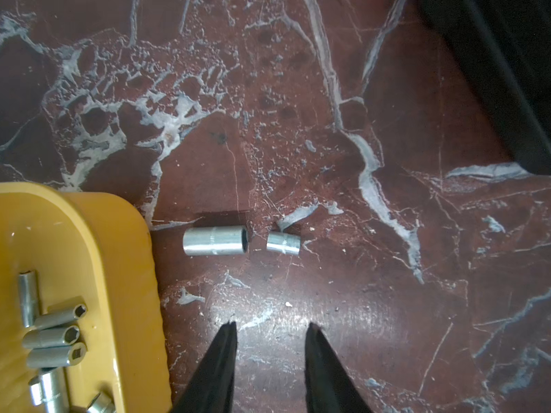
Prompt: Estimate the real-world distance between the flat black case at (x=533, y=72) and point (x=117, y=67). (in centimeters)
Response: Best guess: 26.2 centimeters.

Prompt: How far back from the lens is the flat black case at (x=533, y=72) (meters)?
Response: I'd estimate 0.114 meters.

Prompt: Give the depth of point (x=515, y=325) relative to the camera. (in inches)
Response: Roughly 6.8 inches.

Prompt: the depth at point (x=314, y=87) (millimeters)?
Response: I'd say 167 millimeters.

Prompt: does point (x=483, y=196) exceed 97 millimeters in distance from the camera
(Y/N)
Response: Y

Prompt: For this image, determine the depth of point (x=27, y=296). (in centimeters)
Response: 20.5 centimeters or so.

